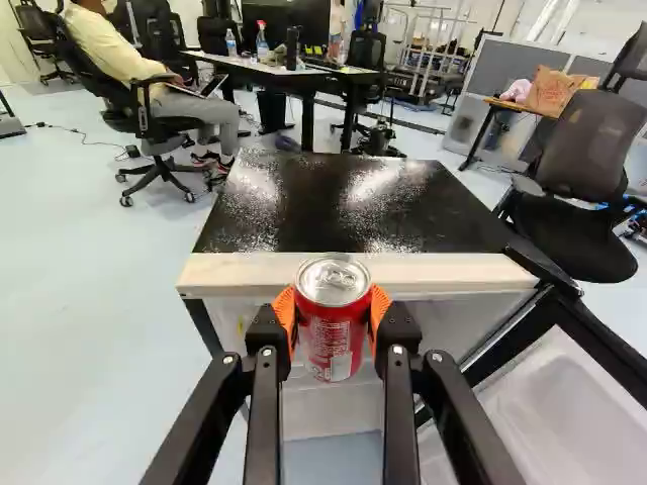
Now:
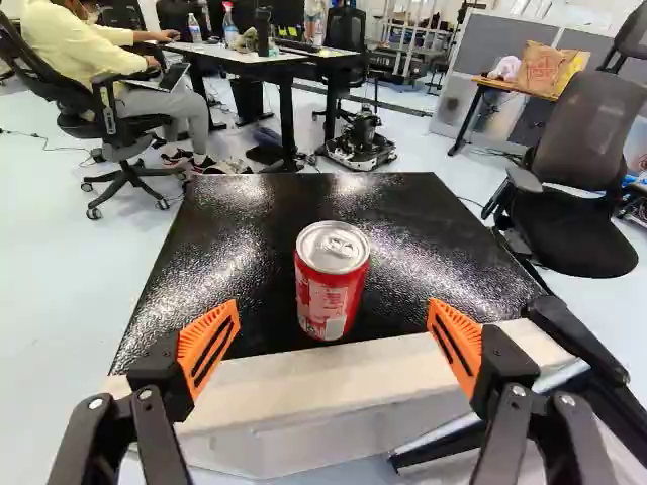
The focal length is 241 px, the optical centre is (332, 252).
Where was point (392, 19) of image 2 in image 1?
[411, 44]
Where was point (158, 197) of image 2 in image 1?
[185, 191]
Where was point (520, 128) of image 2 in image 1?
[530, 148]
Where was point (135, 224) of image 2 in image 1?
[164, 213]
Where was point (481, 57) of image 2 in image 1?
[494, 79]
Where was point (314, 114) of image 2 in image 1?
[333, 127]
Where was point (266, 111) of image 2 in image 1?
[287, 122]
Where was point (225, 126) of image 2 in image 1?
[249, 134]
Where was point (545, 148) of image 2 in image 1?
[548, 159]
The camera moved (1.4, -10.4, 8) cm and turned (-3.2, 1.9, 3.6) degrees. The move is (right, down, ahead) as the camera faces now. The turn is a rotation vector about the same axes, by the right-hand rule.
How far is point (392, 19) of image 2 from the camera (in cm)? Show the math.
In image 1: (411, 44)
Lens distortion: small
Corrected for the turn = (411, 44) rotated by (3.2, -1.9, -3.6) degrees = (392, 17)
Disparity in y = 17 - 19 = -2 px, too small to triangulate
Depth by eye ~ 475.9 cm
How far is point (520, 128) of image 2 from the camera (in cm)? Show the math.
In image 1: (530, 148)
Lens distortion: small
Corrected for the turn = (530, 148) rotated by (3.2, -1.9, -3.6) degrees = (515, 122)
Disparity in y = 122 - 128 = -6 px, too small to triangulate
Depth by eye ~ 261.8 cm
